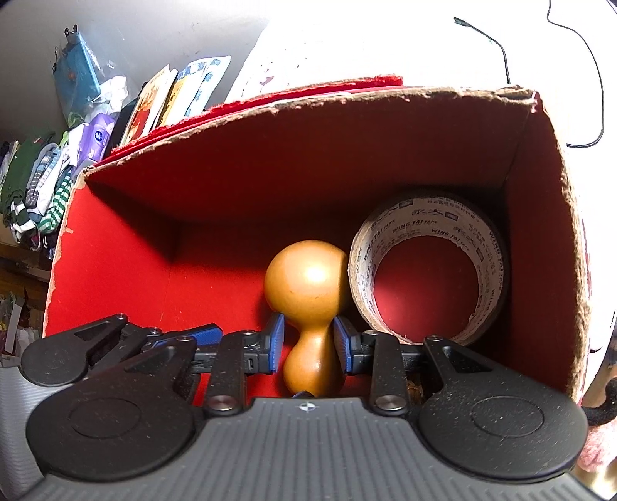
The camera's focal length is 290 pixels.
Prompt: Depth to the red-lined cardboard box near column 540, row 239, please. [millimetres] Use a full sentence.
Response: The estimated depth of the red-lined cardboard box near column 540, row 239 from the camera is 74 millimetres.

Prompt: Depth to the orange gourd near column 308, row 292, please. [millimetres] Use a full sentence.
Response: The estimated depth of the orange gourd near column 308, row 292 from the camera is 151 millimetres.

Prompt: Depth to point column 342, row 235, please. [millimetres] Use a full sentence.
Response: The estimated depth of point column 342, row 235 from the camera is 210 millimetres.

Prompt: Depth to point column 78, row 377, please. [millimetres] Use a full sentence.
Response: The estimated depth of point column 78, row 377 from the camera is 95 millimetres.

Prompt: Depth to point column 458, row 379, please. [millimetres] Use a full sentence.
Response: The estimated depth of point column 458, row 379 from the camera is 60 millimetres.

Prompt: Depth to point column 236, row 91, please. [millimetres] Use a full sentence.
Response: The estimated depth of point column 236, row 91 from the camera is 335 millimetres.

